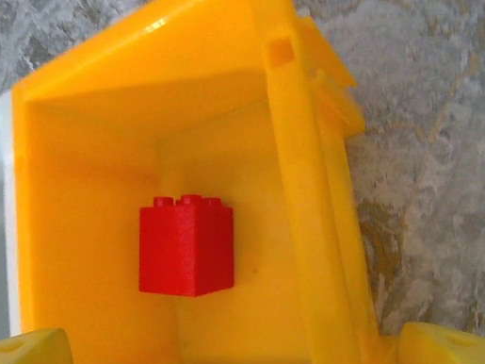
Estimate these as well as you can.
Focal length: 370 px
The lateral shift required before the jaws line up with the red lego at (185, 236) is 20 millimetres to the left.
Counting only the direction the gripper points, the red lego at (185, 236) is ahead of the jaw tips by 67 millimetres.
